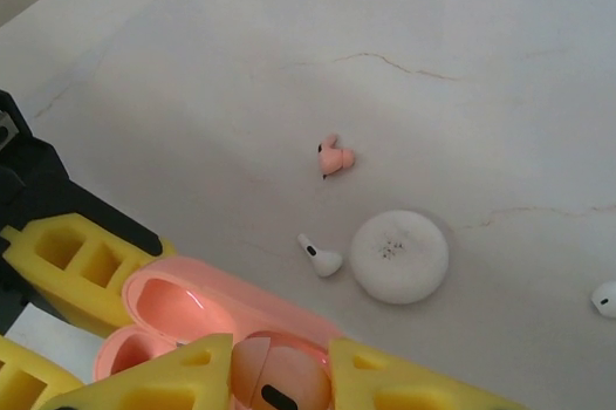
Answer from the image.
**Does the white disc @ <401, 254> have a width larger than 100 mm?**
No

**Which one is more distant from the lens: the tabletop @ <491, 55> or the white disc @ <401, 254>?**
The tabletop

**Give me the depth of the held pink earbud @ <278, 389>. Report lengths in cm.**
8 cm

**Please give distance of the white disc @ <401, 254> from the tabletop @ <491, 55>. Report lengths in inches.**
7 in

